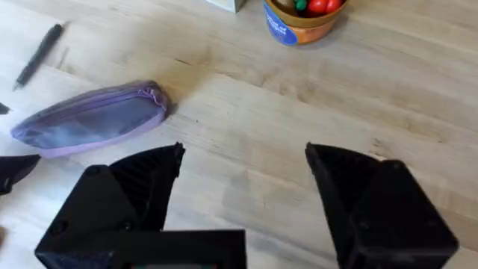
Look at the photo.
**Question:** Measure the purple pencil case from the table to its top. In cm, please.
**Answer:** 9.2

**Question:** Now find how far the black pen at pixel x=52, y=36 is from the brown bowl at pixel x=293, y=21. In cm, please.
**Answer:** 44.3

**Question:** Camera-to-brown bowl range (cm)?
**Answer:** 40.3

